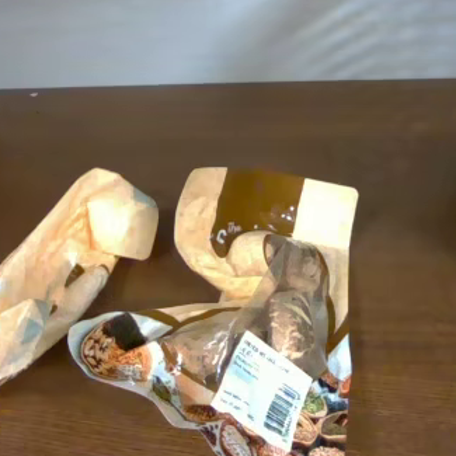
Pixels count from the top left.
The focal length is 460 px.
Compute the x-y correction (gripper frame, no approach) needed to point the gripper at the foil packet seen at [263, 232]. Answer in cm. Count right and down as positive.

+0.9, +7.3

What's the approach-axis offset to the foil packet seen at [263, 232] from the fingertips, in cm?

19.9

